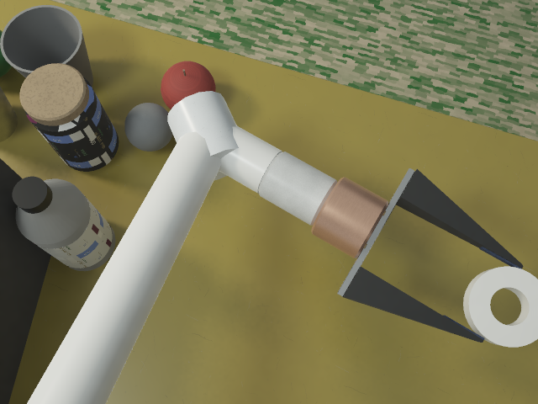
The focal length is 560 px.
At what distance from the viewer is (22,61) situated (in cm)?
65.4

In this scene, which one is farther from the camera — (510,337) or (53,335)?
(53,335)

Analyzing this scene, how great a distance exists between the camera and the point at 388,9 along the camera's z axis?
1.793m

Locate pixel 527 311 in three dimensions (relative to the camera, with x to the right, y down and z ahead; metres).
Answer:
(0.220, 0.093, 0.472)

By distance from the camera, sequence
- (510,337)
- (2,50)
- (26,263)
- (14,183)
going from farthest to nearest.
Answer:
(2,50) > (26,263) > (14,183) > (510,337)

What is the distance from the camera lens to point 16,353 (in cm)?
57.6

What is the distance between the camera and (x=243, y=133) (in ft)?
1.693

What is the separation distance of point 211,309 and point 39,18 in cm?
39.0

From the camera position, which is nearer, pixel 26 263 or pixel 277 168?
pixel 277 168

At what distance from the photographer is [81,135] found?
0.581 meters

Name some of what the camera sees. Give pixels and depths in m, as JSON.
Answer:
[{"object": "cup", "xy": [44, 40], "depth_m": 0.674}]

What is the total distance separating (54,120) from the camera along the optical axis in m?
0.545

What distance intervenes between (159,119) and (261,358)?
0.945 feet

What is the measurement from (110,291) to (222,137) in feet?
0.580

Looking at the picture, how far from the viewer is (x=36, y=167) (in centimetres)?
66.4

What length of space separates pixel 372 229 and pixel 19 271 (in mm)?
353

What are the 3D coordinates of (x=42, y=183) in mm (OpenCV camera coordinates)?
(-197, -16, 483)

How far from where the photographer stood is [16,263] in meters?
0.549
